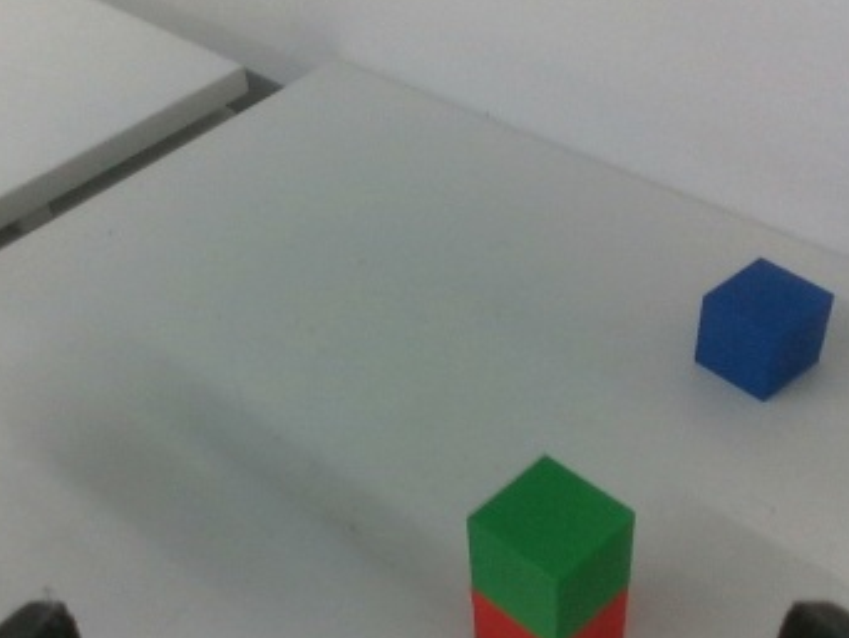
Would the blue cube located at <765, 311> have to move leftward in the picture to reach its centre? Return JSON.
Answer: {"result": "yes"}
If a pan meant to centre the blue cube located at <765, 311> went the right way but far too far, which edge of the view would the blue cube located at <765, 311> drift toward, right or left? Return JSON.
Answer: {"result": "left"}
